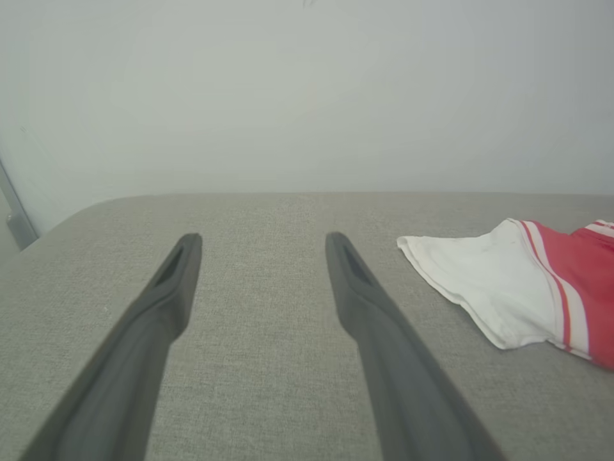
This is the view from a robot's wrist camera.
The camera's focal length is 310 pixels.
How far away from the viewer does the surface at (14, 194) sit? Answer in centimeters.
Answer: Its depth is about 69.0 centimeters.
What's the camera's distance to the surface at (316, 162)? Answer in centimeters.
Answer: 65.3 centimeters or so.
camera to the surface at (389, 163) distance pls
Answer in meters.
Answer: 0.654 meters, roughly.
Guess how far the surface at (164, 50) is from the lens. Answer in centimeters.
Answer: It's 53.7 centimeters away.
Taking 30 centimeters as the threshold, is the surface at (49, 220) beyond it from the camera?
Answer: yes
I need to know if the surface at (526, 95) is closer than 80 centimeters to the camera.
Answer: yes
